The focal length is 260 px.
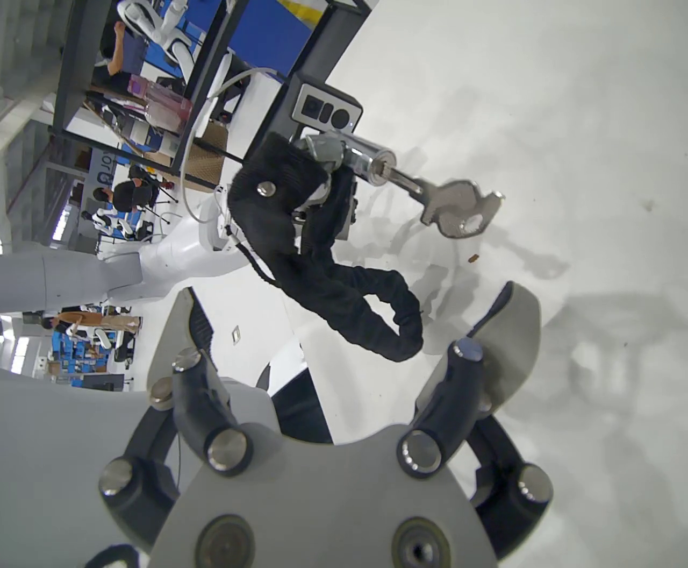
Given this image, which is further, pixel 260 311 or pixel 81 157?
pixel 81 157

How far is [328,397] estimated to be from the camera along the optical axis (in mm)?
368

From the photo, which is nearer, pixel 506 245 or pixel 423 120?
pixel 506 245

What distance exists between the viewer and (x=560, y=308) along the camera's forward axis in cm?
20.5

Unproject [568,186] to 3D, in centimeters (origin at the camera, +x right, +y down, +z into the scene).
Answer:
(20.9, -7.8, 21.3)

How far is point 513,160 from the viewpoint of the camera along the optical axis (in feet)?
0.815

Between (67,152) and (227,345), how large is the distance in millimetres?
5766

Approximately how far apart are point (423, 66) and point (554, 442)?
18.19 inches

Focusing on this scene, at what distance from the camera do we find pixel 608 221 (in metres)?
0.189

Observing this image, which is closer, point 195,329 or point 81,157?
point 195,329

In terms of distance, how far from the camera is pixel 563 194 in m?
0.215

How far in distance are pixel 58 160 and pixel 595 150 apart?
726.8 cm

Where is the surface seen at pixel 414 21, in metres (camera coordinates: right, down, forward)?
(0.123, -0.392, 0.365)

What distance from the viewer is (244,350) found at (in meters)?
1.752

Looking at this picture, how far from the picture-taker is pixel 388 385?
0.306 m

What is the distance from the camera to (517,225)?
23.7cm

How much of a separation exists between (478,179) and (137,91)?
1.132 metres

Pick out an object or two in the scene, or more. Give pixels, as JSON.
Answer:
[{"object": "silver key", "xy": [452, 208]}]
